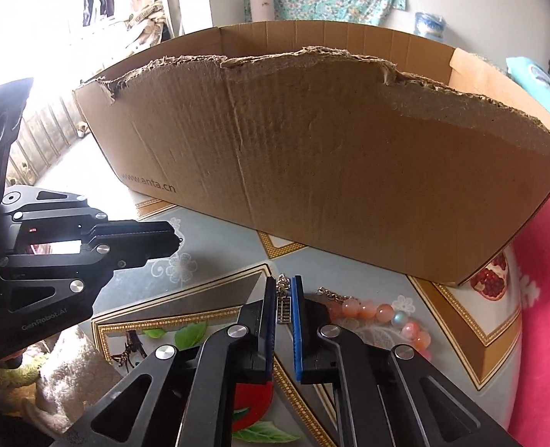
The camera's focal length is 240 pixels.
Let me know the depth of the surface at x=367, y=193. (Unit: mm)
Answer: 106 mm
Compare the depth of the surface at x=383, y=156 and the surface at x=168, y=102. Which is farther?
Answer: The surface at x=168, y=102
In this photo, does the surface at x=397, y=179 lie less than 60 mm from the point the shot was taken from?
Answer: No
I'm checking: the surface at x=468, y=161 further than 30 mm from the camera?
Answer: Yes
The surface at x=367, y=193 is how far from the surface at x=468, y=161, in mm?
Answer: 51 mm
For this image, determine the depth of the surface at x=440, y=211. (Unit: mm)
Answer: 93 mm
